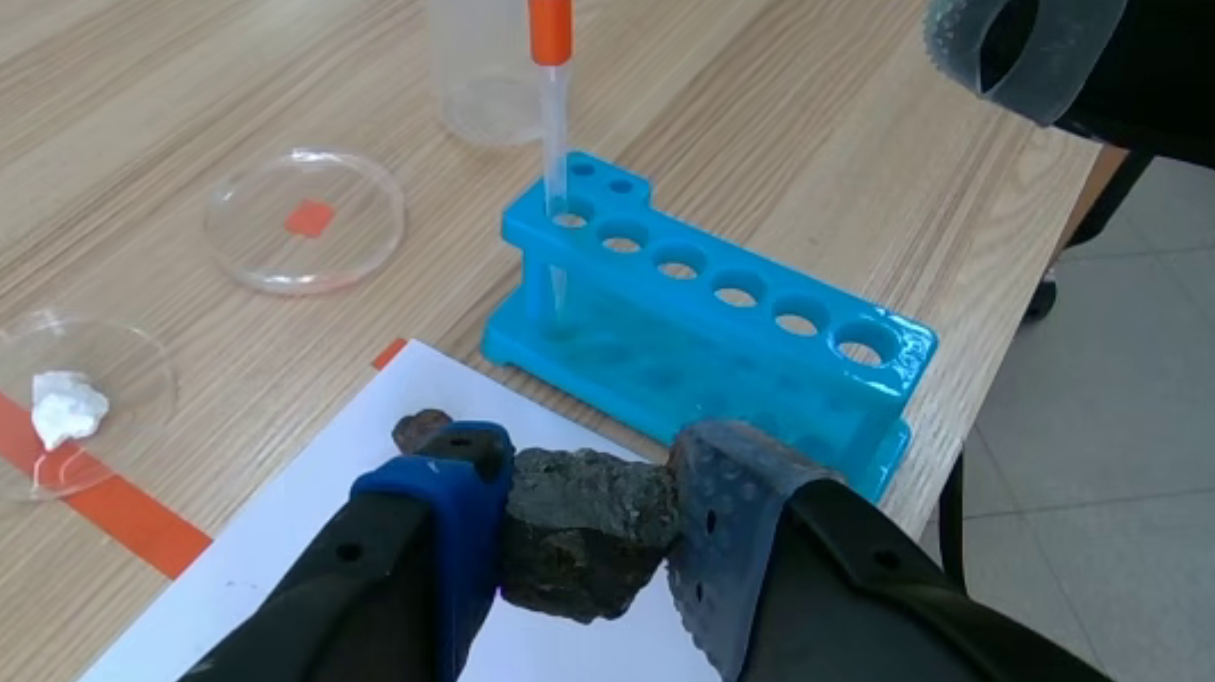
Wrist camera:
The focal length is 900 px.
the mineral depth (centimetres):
13
